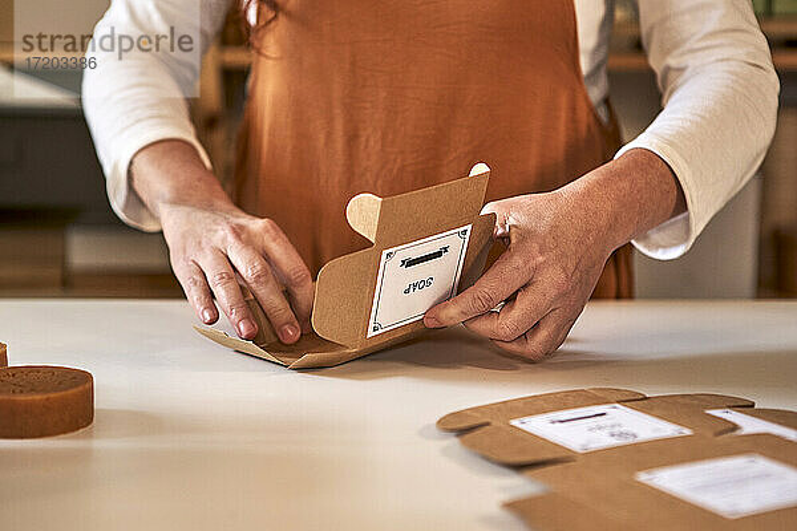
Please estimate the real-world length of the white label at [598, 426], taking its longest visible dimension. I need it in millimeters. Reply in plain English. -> The estimated length of the white label at [598, 426] is 91 millimeters.
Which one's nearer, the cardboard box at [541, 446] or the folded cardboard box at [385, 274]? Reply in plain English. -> Between the cardboard box at [541, 446] and the folded cardboard box at [385, 274], the one closer to the camera is the cardboard box.
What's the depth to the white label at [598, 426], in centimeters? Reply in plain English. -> The estimated depth of the white label at [598, 426] from the camera is 76.9 centimeters.
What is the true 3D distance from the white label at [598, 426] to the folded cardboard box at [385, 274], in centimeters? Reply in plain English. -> The distance of the white label at [598, 426] from the folded cardboard box at [385, 274] is about 17.1 centimeters.
